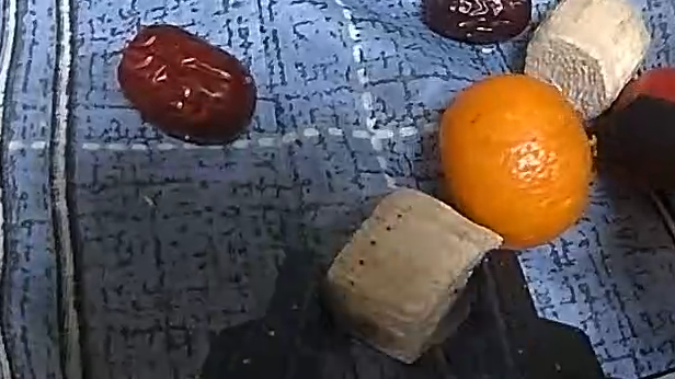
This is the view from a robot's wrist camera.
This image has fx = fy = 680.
**Question:** Which side edge of the image is the red date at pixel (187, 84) close to, right or left?
**Answer:** left

**Question:** Imagine arms parked at each side of the frame. Which arm, left or right, would need to stretch more to reach the red date?
**Answer:** right

